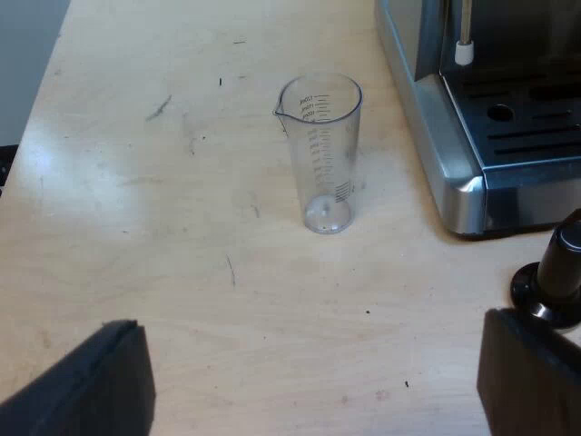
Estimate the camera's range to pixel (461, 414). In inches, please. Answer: about 12.8in
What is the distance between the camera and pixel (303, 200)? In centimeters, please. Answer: about 40.5cm
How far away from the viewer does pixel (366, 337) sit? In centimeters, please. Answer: about 36.2cm
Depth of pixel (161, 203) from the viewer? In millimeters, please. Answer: about 453mm
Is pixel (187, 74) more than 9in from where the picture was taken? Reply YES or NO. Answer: YES
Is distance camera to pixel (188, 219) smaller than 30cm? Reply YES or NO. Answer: NO
